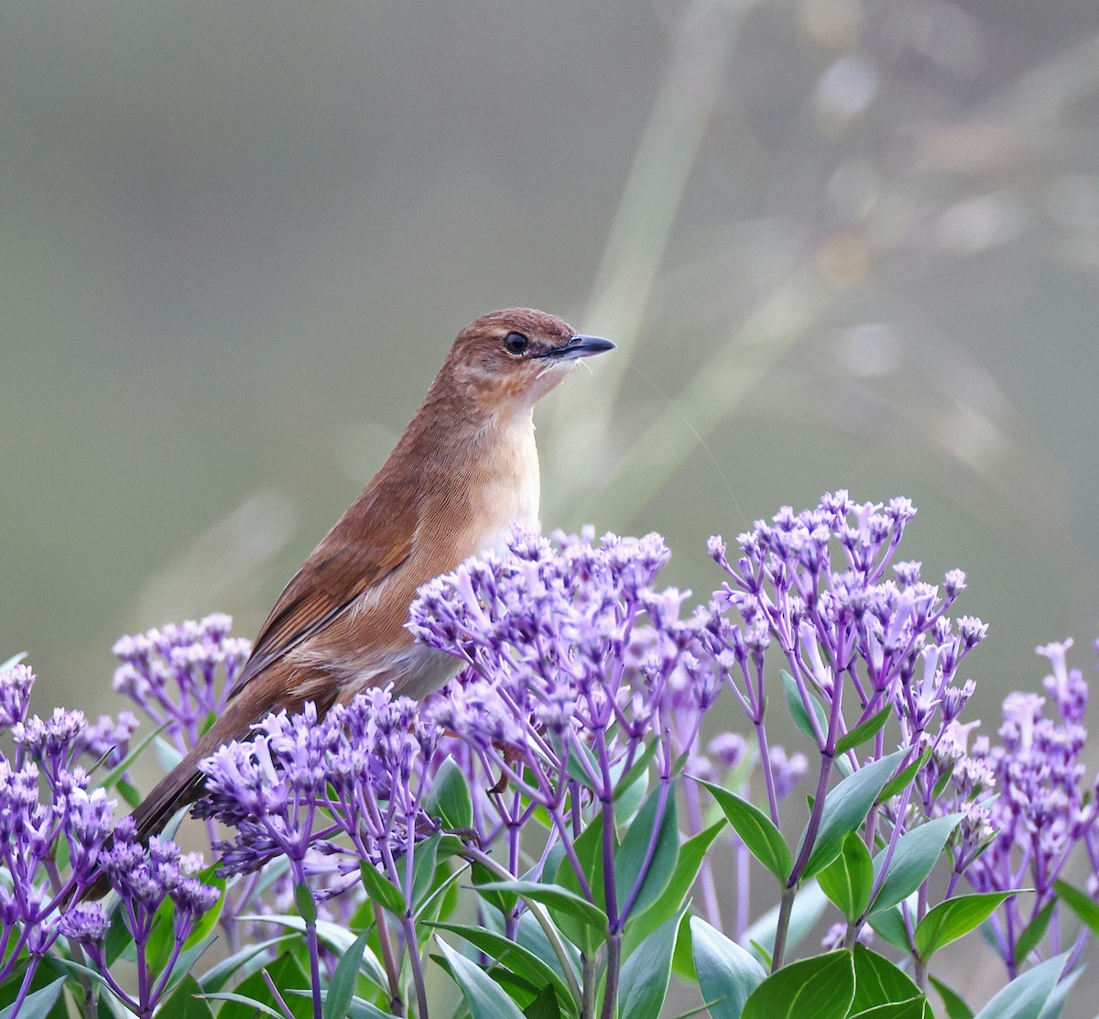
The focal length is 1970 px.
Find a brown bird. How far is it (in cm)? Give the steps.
Location: (401, 541)
Endpoints: (146, 836), (564, 325)
Span in pixels = √((564 - 146)² + (836 - 325)²) = 660 px
True span ≈ 15.6 cm
Distance = focal length × true span / span in pixels = 1970 × 15.6 / 660 = 46.6 cm
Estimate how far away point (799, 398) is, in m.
0.598
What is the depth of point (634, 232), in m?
0.610
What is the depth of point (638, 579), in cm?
33.2
